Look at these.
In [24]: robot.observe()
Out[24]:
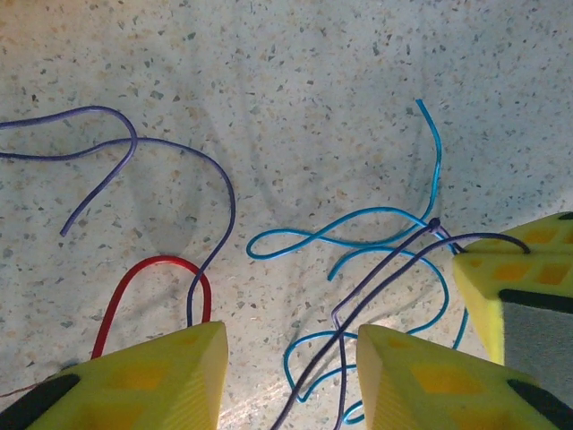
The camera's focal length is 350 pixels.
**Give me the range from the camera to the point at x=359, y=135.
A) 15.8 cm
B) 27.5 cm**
A

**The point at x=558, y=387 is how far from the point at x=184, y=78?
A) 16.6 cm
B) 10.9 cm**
A

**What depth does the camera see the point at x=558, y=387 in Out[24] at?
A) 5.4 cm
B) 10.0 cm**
B

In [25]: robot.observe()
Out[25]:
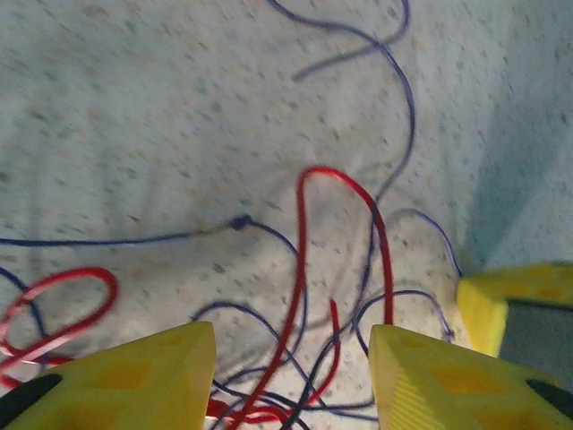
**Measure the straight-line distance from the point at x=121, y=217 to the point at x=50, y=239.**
2.2 cm

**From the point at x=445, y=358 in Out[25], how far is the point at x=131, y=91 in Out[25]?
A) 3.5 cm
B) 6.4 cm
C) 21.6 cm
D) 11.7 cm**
D

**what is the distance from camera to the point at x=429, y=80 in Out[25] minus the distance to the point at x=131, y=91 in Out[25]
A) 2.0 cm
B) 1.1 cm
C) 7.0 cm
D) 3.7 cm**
D

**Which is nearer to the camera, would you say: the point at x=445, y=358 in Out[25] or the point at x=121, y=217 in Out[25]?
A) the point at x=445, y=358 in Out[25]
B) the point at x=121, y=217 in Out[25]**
A

